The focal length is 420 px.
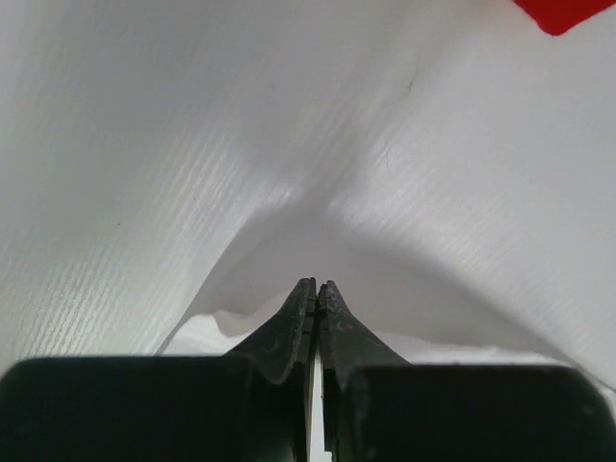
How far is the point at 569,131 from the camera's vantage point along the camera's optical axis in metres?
0.172

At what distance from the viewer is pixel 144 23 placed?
0.159m

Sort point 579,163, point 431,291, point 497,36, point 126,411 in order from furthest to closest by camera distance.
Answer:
point 431,291 → point 579,163 → point 497,36 → point 126,411

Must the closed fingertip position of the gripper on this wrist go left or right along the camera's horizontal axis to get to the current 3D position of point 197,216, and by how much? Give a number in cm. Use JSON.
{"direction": "left", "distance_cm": 5.2}

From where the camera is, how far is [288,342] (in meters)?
0.089

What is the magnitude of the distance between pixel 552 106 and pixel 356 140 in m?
0.082

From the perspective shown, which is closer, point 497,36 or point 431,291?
point 497,36

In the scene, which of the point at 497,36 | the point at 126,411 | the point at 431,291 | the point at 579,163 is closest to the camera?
the point at 126,411

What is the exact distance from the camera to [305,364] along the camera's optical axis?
7.9cm

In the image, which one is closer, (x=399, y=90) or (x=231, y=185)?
(x=399, y=90)

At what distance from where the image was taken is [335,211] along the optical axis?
0.628 feet

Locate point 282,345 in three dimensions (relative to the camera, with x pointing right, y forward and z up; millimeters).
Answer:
(-6, 87, -24)

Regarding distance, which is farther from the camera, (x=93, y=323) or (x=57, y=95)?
(x=93, y=323)

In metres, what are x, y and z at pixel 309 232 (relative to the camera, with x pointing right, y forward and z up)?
(0.000, 0.197, 0.000)

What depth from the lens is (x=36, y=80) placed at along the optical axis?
17.0cm

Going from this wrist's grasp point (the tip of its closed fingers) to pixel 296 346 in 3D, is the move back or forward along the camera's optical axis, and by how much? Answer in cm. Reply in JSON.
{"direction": "back", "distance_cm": 6.3}

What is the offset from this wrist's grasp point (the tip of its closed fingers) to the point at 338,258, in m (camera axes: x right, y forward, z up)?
(0.014, 0.054, 0.006)

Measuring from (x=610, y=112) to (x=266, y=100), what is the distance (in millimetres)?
143

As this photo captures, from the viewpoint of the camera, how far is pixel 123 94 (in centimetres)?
17.1

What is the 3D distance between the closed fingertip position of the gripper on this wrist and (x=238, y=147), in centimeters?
7.0

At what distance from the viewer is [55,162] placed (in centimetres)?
18.5

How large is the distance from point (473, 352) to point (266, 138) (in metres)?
0.161

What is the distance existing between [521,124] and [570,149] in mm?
26

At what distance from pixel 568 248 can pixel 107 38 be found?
22.2cm

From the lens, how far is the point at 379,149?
178 mm

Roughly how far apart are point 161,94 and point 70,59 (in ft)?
0.118

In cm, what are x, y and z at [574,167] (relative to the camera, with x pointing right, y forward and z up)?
(11.7, 17.9, 2.8)
